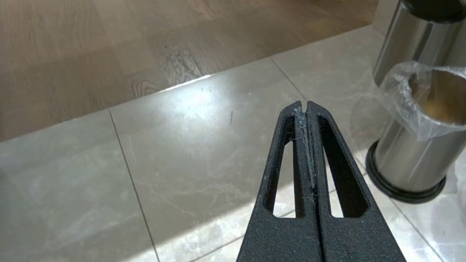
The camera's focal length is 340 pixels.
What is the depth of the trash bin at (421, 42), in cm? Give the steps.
Physical size ≈ 19.0 cm
Edges: (388, 30), (448, 52)
Size in the image = √((448 - 388)² + (52 - 30)²) = 64 px
Distance = focal length × physical size / size in the image = 340 × 19.0 / 64 = 100.9 cm
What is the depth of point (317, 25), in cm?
144.4
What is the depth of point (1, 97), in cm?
111.2
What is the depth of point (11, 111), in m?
1.064
